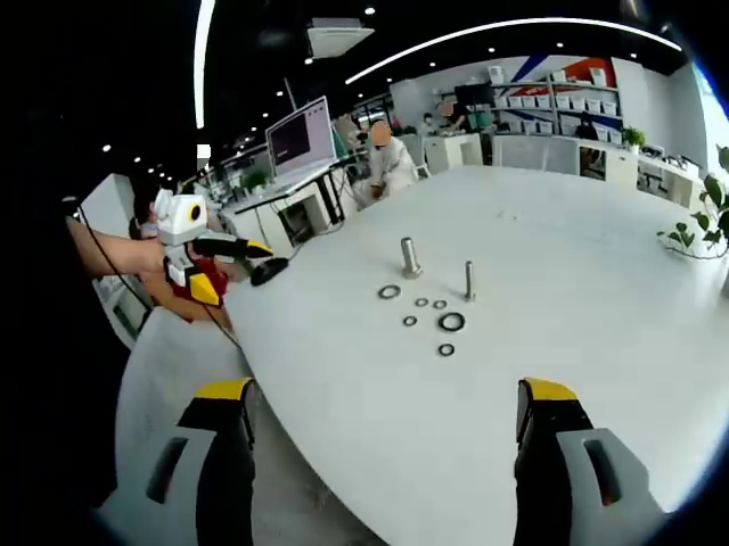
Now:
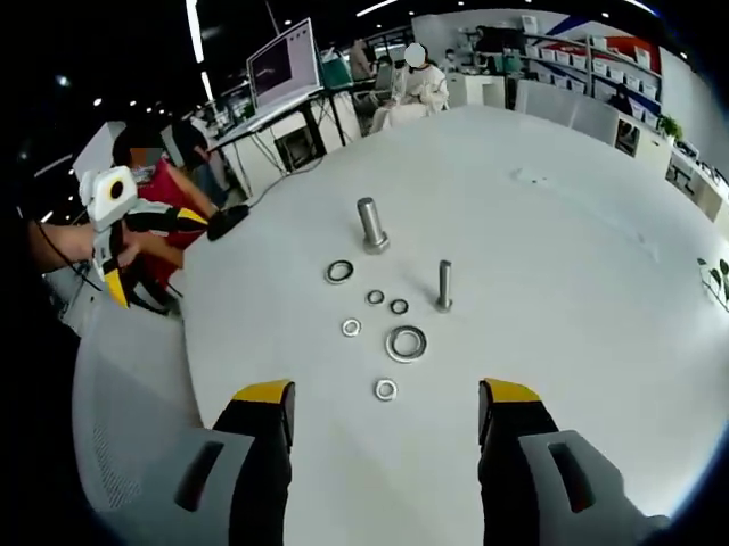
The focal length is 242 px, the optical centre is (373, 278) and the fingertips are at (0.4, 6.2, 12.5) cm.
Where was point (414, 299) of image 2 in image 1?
[449, 298]
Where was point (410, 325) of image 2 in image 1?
[451, 312]
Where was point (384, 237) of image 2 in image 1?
[418, 266]
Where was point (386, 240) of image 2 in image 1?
[420, 268]
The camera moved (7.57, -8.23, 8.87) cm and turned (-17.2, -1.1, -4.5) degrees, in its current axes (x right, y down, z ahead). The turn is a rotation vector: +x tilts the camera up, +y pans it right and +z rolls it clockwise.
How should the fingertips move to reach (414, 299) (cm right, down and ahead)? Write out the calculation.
In image 1: (449, 298)
Lens distortion: small
Corrected for the turn = (449, 298) rotated by (17.2, 1.1, 4.5) degrees = (457, 231)
Parallax in y = 231 - 299 = -68 px
Pixels from centre = 231 - 278 = -47 px
Depth = (focal length × move down - pixels from centre × move ahead) / parallax = (242 × (-8.23) - (-47) × 8.87) / (-68) = (-1991.66 - (-416.89)) / (-68) = -1574.77 / (-68) = 23.2 cm
Right of the camera = (x - centre x) × depth / focal length = (414 - 373) × 23.2 / 242 = 3.9 cm
Down from the camera = (y - centre y) × depth / focal length = (299 - 278) × 23.2 / 242 = 2.0 cm
From the fingertips = (right, down, depth) - fingertips = (3.9, 2.0, 23.2) - (0.4, 6.2, 12.5) = (3.5, -4.2, 10.7) cm
Between the fingers? no
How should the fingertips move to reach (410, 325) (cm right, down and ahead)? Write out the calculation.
In image 1: (451, 312)
Lens distortion: small
Corrected for the turn = (451, 312) rotated by (17.2, 1.1, 4.5) degrees = (456, 245)
Parallax in y = 245 - 325 = -80 px
Pixels from centre = 245 - 278 = -33 px
Depth = (focal length × move down - pixels from centre × move ahead) / parallax = (242 × (-8.23) - (-33) × 8.87) / (-80) = (-1991.66 - (-292.71)) / (-80) = -1698.95 / (-80) = 21.2 cm
Right of the camera ≈ 3.4 cm
Down from the camera ≈ 4.3 cm
From the fingertips = (right, down, depth) - fingertips = (3.4, 4.3, 21.2) - (0.4, 6.2, 12.5) = (3.0, -1.9, 8.7) cm
Between the fingers? no
